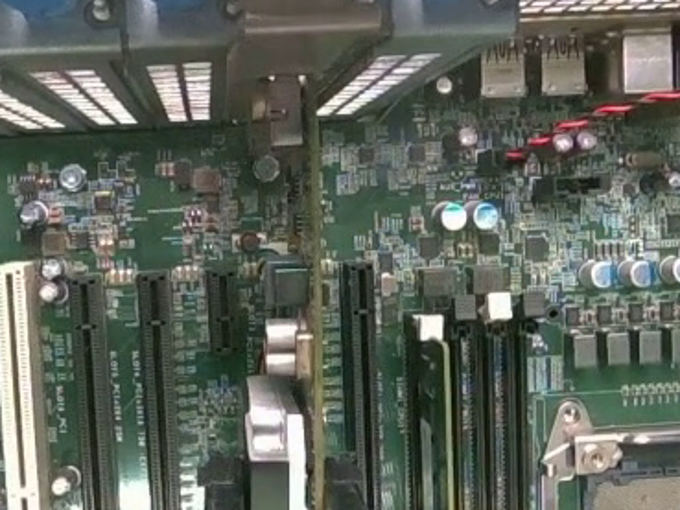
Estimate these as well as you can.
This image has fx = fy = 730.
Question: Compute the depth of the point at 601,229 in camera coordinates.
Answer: I'd estimate 24.1 centimeters.

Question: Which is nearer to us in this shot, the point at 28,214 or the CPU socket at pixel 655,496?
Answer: Going with the point at 28,214.

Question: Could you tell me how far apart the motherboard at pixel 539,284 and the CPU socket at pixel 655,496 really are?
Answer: Around 7.8 centimeters.

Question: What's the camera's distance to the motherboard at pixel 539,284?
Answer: It's about 23.8 centimeters away.

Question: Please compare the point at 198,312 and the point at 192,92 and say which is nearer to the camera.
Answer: The nearer one is the point at 192,92.

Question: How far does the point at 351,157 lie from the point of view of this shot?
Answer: The point at 351,157 sits about 22.6 centimeters away.

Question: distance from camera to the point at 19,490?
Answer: About 20.1 centimeters.

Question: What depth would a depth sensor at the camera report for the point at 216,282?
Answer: The camera is 21.5 centimeters from the point at 216,282.

